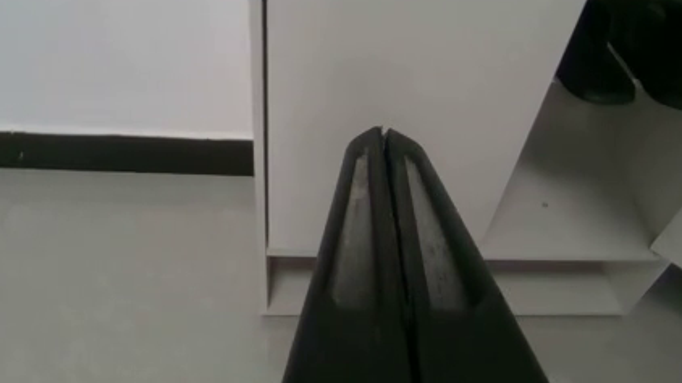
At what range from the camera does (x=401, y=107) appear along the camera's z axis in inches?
16.98

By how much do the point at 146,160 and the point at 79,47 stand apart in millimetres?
190

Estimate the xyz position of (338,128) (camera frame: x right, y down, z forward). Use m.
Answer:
(-0.002, -0.053, 0.440)

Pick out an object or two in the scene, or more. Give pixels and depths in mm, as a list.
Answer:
- black slippers (640, 50): 541 mm

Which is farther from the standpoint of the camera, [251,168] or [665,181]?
[251,168]

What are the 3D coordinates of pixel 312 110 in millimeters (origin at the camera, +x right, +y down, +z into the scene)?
(-23, -66, 425)

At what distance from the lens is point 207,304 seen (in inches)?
26.60

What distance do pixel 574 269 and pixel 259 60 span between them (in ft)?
1.910

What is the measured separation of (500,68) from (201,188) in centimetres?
51.7

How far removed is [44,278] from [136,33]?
0.337m

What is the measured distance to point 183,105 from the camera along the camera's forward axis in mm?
738

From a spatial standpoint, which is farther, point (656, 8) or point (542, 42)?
point (656, 8)

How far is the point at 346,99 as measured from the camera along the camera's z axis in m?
0.421

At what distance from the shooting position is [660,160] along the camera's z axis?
640 mm

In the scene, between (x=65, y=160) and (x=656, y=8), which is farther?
(x=65, y=160)

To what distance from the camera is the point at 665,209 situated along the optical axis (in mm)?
628

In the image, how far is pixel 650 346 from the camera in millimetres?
705

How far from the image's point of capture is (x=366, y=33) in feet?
1.244
